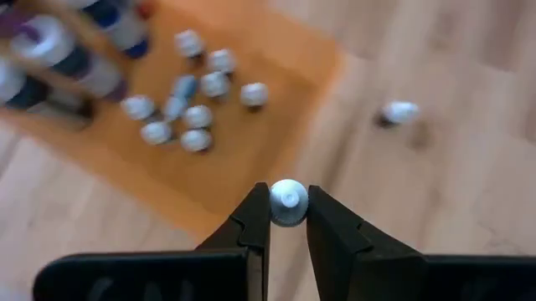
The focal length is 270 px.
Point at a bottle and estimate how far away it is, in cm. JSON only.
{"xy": [53, 48], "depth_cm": 18.5}
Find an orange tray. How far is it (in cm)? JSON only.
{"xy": [193, 185], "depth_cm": 26.5}
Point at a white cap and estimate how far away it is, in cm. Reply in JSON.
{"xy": [196, 139], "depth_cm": 23.6}
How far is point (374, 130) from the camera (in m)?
0.278
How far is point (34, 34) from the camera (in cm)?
17.9
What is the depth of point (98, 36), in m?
0.279
